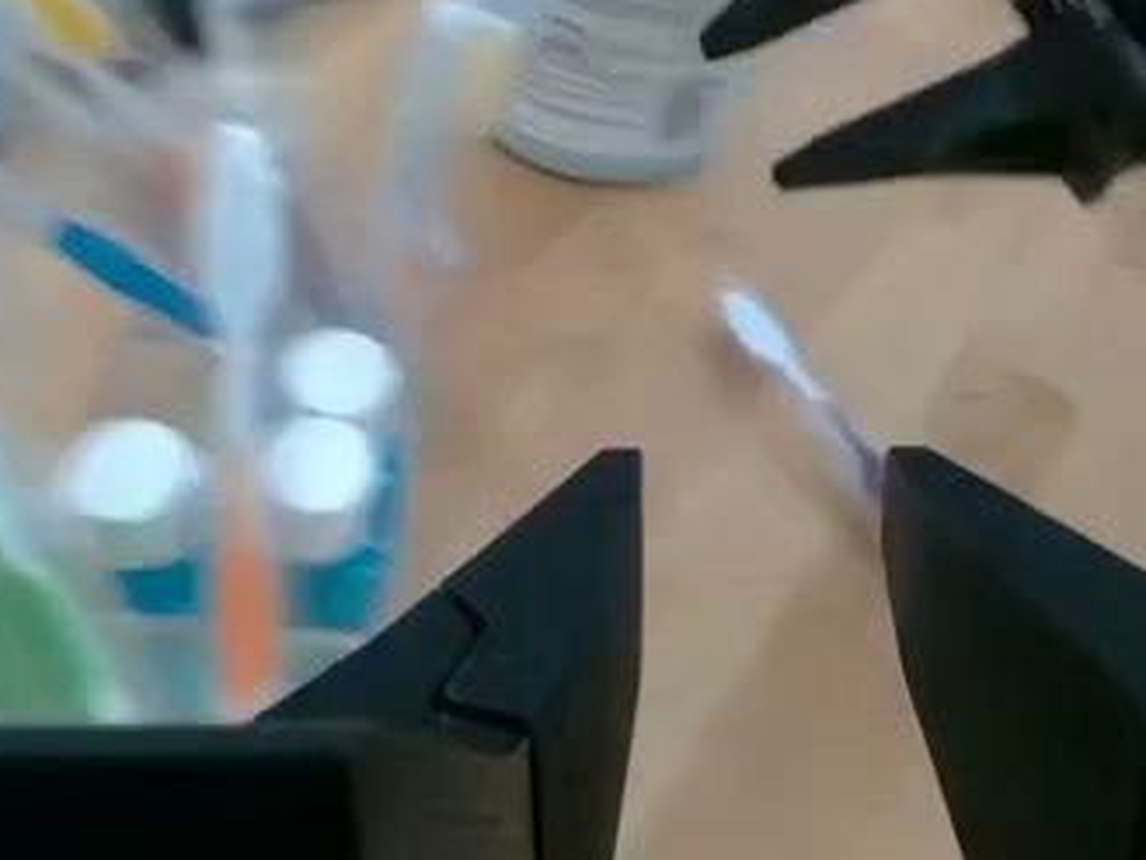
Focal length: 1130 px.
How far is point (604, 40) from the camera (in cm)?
38.4
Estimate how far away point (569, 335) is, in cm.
38.1
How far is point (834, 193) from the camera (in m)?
0.46
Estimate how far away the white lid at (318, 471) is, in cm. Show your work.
Real span ~ 2.8 cm
Endpoints: (318, 419), (318, 562)
Span in pixels = 562 - 419 = 143 px
Depth = focal length * real span / span in pixels = 1130 * 2.8 / 143 = 22.1 cm
